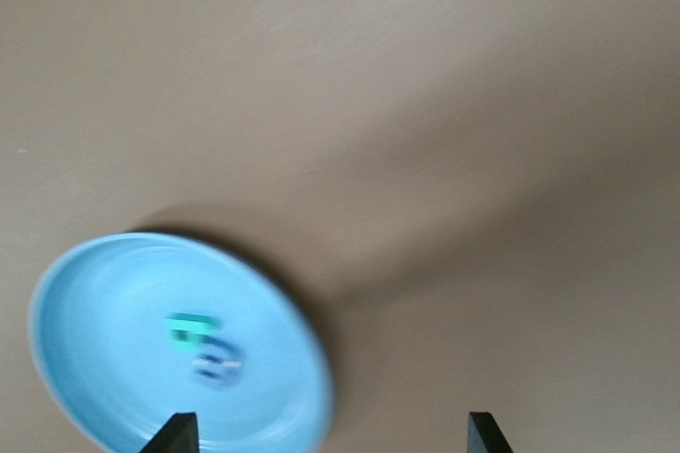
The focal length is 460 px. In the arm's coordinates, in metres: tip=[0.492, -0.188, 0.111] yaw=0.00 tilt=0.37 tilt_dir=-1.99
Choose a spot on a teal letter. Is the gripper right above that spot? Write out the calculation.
Teal letter: at (192, 330)
Spot straight below the gripper: (376, 273)
Gap right in the image ≈ -0.118 m
Gap up in the image ≈ -0.042 m
Image right, in the arm's axes = (cos(yaw), sin(yaw)) = (cos(0.00), sin(0.00)) = (1.000, 0.000)
Image up, in the arm's axes = (-sin(yaw), cos(yaw)) = (0.000, 1.000)
Move = gap right × image right + gap up × image up = -0.118 × (1.000, 0.000) + (-0.042) × (0.000, 1.000) = (-0.118, -0.042) m
Target = tip + move = (0.492, -0.188) + (-0.118, -0.042) = (0.374, -0.230) m
Length of the move = √((-0.118)² + (-0.042)²) = 0.125 m
Lined up (within 0.02 m)? 0.125 ≥ 0.02, so no
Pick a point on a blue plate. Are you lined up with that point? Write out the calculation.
Blue plate: at (113, 315)
Spot straight below the gripper: (376, 273)
Gap right in the image ≈ -0.177 m
Gap up in the image ≈ -0.039 m
Image right, in the arm's axes = (cos(yaw), sin(yaw)) = (cos(0.00), sin(0.00)) = (1.000, 0.000)
Image up, in the arm's axes = (-sin(yaw), cos(yaw)) = (0.000, 1.000)
Move = gap right × image right + gap up × image up = -0.177 × (1.000, 0.000) + (-0.039) × (0.000, 1.000) = (-0.177, -0.039) m
Target = tip + move = (0.492, -0.188) + (-0.177, -0.039) = (0.315, -0.227) m
Length of the move = √((-0.177)² + (-0.039)²) = 0.181 m
Lined up (within 0.02 m)? 0.181 ≥ 0.02, so no
